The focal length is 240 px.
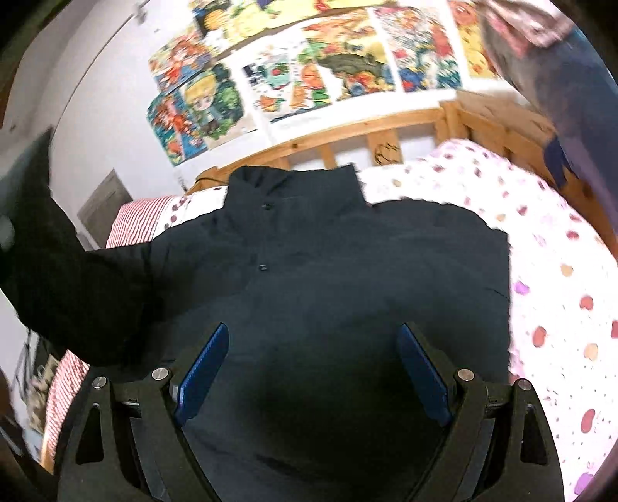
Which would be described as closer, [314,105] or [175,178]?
[314,105]

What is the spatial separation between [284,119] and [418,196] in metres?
0.73

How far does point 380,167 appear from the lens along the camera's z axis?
0.39 m

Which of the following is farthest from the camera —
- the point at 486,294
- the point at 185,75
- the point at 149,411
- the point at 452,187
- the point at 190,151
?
the point at 190,151

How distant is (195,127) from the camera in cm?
85.2

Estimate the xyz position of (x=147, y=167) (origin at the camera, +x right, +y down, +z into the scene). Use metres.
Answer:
(-0.880, -0.511, 1.004)

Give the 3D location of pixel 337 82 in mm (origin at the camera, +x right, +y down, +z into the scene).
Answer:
(103, -665, 697)

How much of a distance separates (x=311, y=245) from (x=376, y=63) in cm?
81.8

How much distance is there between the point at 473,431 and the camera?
0.04 metres

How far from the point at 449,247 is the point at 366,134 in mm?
768

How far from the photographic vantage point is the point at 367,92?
2.324ft

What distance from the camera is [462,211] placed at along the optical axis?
20.9 centimetres

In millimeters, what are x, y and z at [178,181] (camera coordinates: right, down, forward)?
(-683, -418, 1055)

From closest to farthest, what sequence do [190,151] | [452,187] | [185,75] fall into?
[452,187] → [185,75] → [190,151]

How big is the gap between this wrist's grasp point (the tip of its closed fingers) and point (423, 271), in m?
0.10

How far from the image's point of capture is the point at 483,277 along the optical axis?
0.14 metres

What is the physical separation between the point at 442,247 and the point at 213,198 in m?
0.43

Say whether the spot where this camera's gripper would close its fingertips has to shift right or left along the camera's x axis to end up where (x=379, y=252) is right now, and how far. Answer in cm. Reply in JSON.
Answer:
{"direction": "right", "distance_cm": 6.1}

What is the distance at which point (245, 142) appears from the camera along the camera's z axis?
0.90m

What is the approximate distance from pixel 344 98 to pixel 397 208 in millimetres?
738

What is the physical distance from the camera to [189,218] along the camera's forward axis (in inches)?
17.26

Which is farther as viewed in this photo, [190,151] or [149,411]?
[190,151]

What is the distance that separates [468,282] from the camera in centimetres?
14.6

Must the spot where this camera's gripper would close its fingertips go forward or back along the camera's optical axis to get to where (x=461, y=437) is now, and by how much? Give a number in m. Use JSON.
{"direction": "back", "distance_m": 0.087}

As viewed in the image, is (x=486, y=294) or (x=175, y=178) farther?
(x=175, y=178)

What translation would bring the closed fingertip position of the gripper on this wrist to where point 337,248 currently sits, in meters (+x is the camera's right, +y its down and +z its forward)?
(0.027, -0.051, 0.118)

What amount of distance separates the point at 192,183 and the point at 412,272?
3.866ft
